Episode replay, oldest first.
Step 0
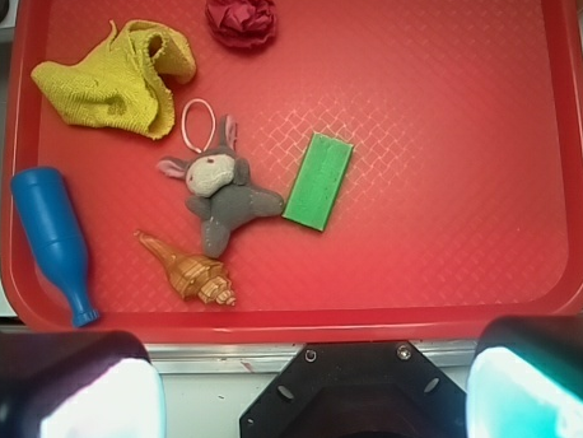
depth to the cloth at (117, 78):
28.4 cm
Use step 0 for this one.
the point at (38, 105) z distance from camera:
30.8 cm
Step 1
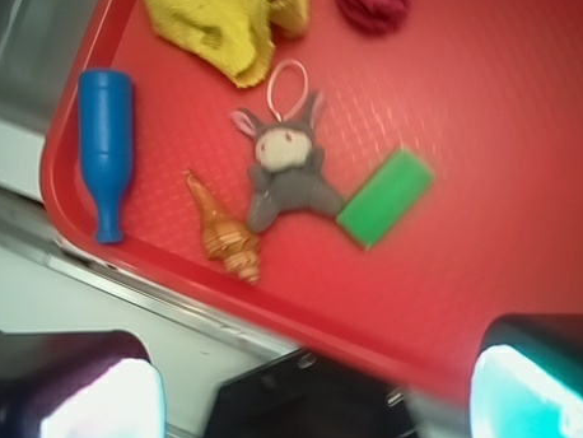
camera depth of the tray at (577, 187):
26.0 cm
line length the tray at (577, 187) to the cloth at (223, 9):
25.4 cm
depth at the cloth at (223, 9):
25.8 cm
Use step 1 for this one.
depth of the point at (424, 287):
27.2 cm
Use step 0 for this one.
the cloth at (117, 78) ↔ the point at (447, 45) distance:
23.4 cm
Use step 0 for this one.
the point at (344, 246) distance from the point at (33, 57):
27.0 cm
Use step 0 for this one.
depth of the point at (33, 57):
30.4 cm
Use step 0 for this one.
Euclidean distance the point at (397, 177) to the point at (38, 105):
27.1 cm
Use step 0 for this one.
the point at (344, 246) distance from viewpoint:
28.6 cm
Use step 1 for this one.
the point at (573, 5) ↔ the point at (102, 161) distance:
32.2 cm
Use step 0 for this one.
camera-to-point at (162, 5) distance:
31.1 cm
